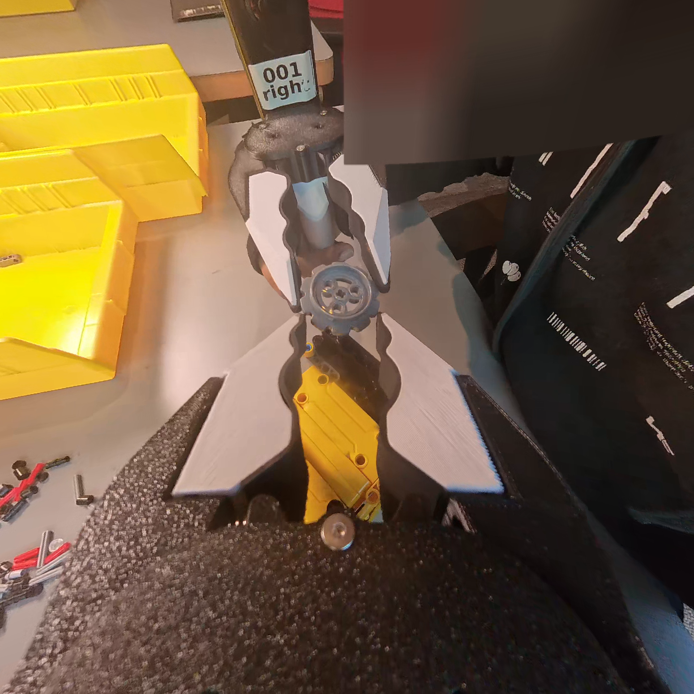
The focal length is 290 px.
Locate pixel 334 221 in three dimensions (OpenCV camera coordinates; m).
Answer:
(-0.009, -0.095, 0.219)

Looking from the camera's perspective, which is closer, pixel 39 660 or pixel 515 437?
pixel 39 660

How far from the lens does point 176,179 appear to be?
13.23 inches

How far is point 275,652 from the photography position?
0.129 ft

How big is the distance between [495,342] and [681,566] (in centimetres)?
19.6

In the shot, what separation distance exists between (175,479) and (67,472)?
277 millimetres

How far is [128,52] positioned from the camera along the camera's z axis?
0.375 metres

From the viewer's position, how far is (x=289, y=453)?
0.233 ft

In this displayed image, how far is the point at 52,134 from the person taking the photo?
41.9 centimetres

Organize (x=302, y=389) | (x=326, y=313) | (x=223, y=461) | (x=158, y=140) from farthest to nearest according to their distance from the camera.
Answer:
(x=158, y=140)
(x=302, y=389)
(x=326, y=313)
(x=223, y=461)

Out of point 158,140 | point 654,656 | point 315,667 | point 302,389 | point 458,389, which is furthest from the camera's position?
point 158,140

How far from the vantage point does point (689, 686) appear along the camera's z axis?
0.614 feet

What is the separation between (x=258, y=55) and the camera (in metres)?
0.171

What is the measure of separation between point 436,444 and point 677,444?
204mm

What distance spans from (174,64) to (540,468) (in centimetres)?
59.3

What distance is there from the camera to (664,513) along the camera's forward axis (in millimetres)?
187

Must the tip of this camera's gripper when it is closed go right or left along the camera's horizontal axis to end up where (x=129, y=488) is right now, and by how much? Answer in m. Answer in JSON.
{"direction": "left", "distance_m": 0.047}

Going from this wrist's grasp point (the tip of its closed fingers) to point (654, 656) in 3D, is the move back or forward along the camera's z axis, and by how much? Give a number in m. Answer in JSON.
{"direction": "forward", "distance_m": 0.041}

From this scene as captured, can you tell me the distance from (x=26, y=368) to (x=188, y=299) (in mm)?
140

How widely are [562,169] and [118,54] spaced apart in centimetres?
53.9

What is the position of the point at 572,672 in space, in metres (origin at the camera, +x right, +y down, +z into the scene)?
(0.029, 0.043, 0.038)

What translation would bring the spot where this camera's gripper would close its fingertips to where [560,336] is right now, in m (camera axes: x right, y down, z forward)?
(0.168, 0.006, 0.076)

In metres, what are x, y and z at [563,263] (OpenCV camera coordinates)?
(0.162, -0.062, 0.218)

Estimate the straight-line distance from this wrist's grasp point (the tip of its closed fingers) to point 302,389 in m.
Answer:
0.052

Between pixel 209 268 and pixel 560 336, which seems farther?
pixel 209 268

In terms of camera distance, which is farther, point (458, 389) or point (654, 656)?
point (654, 656)

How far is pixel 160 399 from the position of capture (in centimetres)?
27.3
